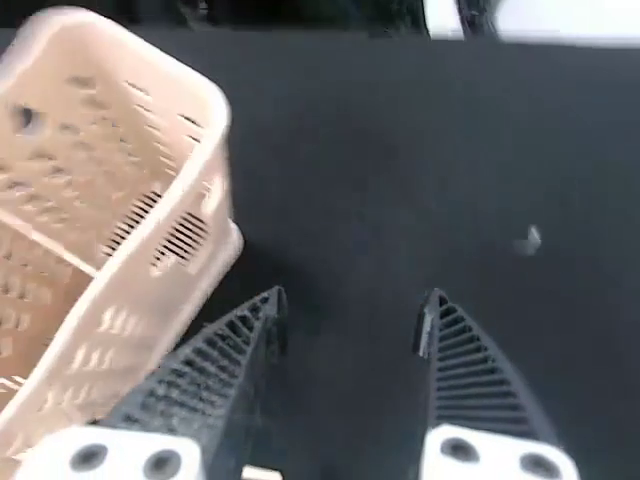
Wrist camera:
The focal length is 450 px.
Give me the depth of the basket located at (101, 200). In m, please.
0.256
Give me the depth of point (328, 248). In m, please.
0.294
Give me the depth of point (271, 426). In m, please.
0.265
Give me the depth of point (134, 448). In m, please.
0.075
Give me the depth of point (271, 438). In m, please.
0.263
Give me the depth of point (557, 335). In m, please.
0.279
